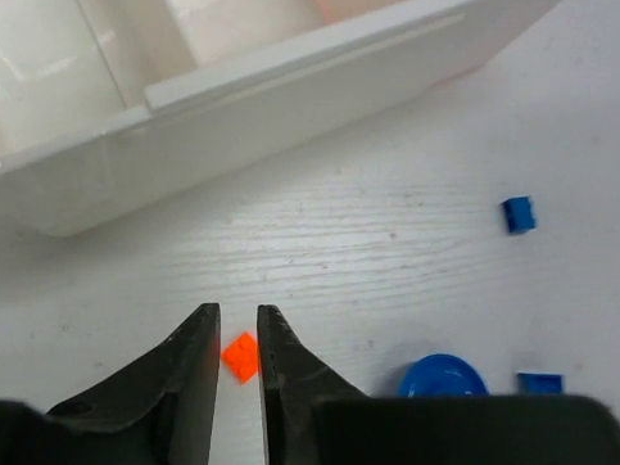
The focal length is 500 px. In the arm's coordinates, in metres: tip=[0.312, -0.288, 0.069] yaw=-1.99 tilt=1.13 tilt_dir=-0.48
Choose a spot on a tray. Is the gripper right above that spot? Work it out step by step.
Tray: pixel (275, 86)
Spot straight below the gripper: (232, 334)
Offset right in the image: about 0.007 m
Offset up in the image: about 0.065 m
Image right, in the arm's axes = (cos(yaw), sin(yaw)) = (cos(-1.99), sin(-1.99)) = (-0.407, -0.913)
Image up, in the arm's axes = (-sin(yaw), cos(yaw)) = (0.913, -0.407)
Move = offset right * image right + offset up * image up = 0.007 * (-0.407, -0.913) + 0.065 * (0.913, -0.407) = (0.056, -0.033) m
Target = tip + move = (0.312, -0.288) + (0.056, -0.033) = (0.368, -0.321) m
Length of the move = sqrt(0.056^2 + (-0.033)^2) = 0.065 m
Lined up (within 0.02 m)? 0.065 >= 0.02, so no
